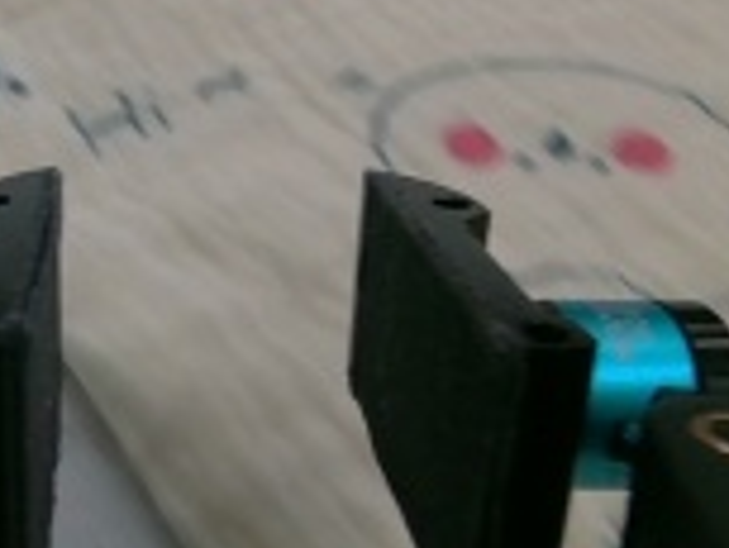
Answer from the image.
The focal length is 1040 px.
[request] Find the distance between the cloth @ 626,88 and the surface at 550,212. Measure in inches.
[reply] The distance is about 1.2 in.
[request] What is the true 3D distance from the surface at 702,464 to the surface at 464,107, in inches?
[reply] Straight line: 4.2 in.
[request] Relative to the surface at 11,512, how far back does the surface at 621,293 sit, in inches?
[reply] Roughly 3.4 in.
